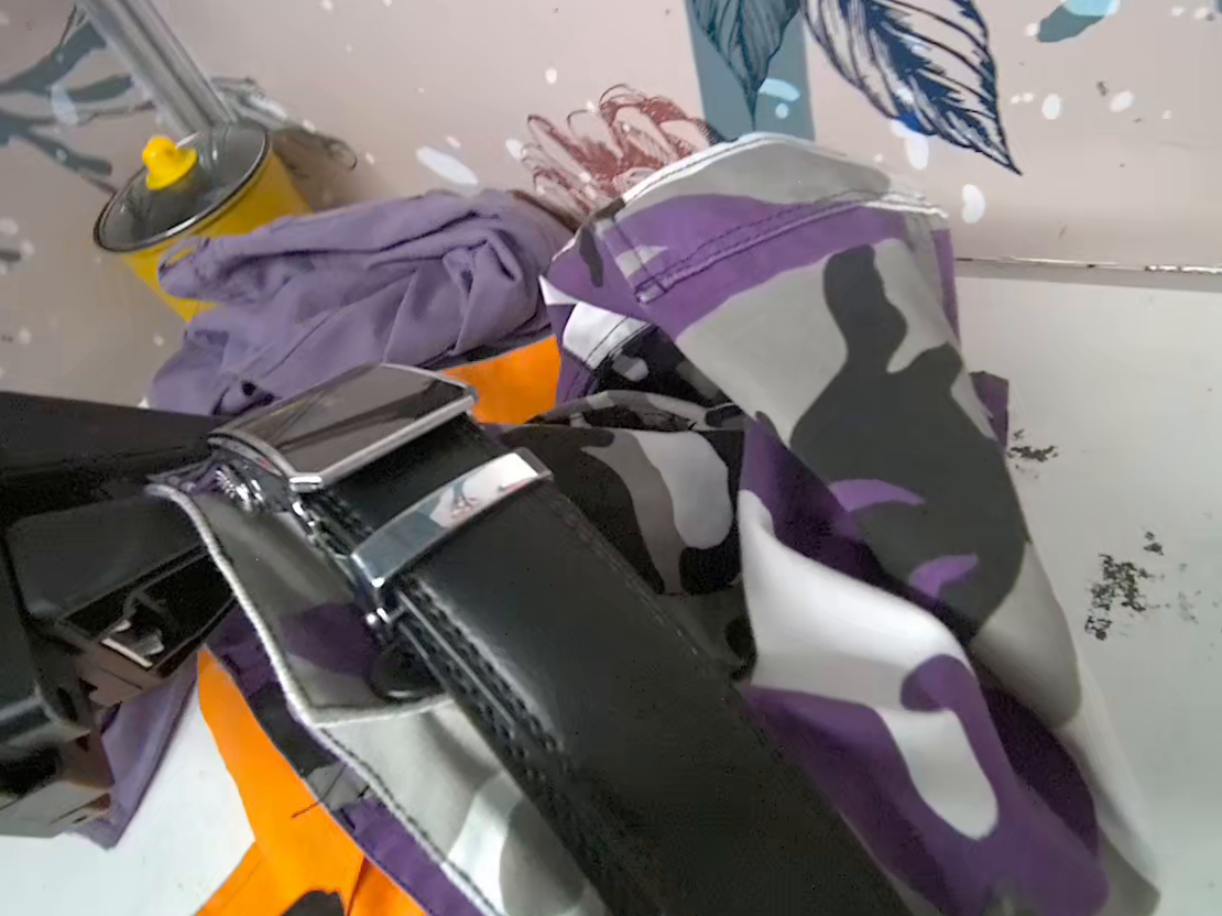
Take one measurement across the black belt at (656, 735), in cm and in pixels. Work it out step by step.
Physical span ≈ 4.0 cm
Endpoints: (550, 825), (728, 676)
Span in pixels = sqrt((728 - 550)^2 + (825 - 676)^2) = 232 px
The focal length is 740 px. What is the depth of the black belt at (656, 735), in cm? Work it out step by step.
Depth = focal length * physical span / span in pixels = 740 * 4.0 / 232 = 12.8 cm
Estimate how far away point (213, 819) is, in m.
0.450
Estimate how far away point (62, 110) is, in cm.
67.8
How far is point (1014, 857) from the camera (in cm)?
14.0
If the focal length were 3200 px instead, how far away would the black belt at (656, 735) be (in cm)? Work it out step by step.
Depth = focal length * physical span / span in pixels = 3200 * 4.0 / 232 = 55.2 cm
